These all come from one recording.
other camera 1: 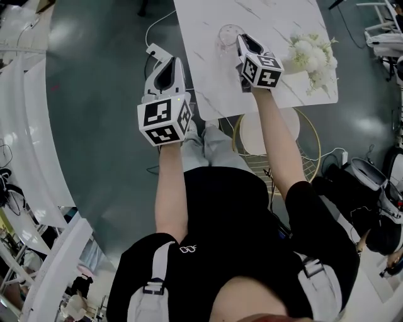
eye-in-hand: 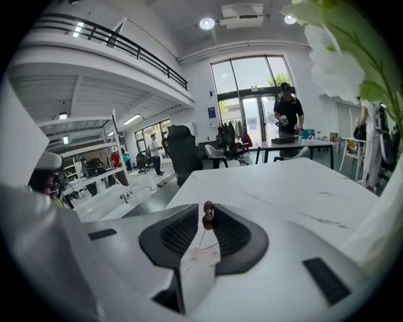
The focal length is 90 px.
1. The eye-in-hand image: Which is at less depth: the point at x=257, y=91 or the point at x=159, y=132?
the point at x=257, y=91
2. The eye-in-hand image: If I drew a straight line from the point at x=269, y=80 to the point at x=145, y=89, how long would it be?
4.63 meters
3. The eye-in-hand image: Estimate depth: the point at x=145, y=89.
1.72 meters
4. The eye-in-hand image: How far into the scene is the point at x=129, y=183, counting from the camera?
1.34 meters
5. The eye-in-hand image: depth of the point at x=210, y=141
4.11 meters
